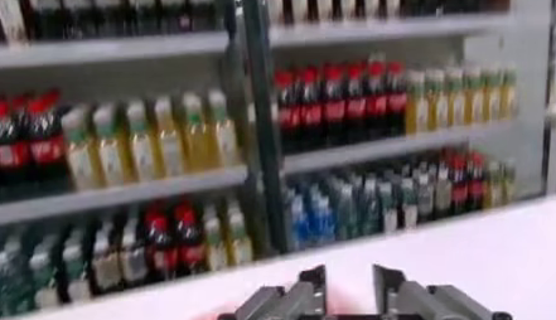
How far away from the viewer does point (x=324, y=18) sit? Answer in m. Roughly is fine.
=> 1.20m.
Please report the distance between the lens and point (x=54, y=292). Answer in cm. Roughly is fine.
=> 113cm.
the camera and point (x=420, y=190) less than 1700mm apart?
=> Yep.
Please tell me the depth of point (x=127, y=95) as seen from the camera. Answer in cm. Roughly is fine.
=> 138cm.
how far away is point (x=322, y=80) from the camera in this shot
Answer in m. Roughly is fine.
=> 1.25m.
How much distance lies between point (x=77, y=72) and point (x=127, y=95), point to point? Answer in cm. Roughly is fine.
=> 15cm.
